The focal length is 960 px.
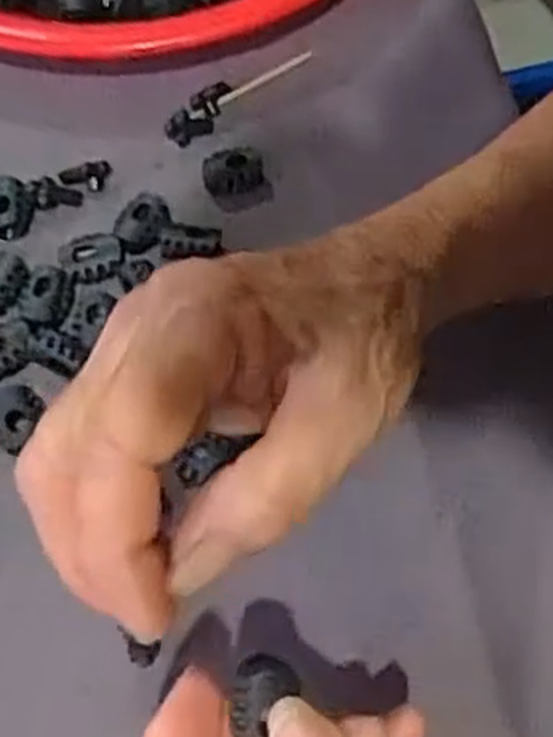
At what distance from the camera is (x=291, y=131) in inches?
14.32

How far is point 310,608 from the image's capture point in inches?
11.60

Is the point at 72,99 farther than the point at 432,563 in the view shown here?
Yes

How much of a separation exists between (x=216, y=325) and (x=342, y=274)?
4.2 cm

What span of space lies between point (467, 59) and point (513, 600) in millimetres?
210

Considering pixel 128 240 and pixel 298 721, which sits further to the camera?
pixel 128 240

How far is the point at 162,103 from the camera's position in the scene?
1.201 ft

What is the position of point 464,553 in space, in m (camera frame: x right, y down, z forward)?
(0.059, 0.058, 0.303)

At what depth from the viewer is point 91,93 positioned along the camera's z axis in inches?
14.68

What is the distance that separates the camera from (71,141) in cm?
36.3

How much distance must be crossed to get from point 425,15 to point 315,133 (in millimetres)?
70

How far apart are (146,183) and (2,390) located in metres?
0.093

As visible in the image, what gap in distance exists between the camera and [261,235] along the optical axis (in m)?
0.354

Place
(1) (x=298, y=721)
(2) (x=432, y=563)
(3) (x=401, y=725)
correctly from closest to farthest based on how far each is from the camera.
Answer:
(1) (x=298, y=721) → (3) (x=401, y=725) → (2) (x=432, y=563)

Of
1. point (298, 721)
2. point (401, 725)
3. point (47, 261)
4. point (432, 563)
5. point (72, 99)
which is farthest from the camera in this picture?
point (72, 99)

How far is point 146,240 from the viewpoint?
1.107ft

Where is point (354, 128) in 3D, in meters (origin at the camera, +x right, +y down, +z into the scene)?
(0.030, -0.092, 0.365)

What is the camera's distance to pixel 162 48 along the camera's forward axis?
356 millimetres

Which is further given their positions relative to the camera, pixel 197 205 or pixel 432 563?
pixel 197 205

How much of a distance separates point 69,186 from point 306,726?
0.708ft

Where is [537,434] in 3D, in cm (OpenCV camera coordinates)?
(8.6, 2.2, 31.5)

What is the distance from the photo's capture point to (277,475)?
0.217 m

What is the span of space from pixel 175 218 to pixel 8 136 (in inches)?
3.07
